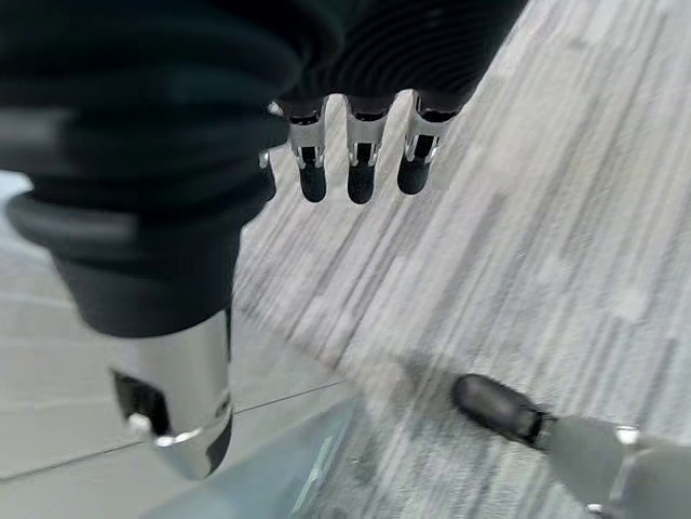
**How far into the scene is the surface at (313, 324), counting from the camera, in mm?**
I'd estimate 574 millimeters.

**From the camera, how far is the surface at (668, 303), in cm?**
Looks like 47.3 centimeters.

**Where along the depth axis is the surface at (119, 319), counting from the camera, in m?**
Around 0.059 meters.

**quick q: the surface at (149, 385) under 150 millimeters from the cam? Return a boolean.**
true

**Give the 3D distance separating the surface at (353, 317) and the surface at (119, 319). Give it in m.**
The distance is about 0.513 meters.

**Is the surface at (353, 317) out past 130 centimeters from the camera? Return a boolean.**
false

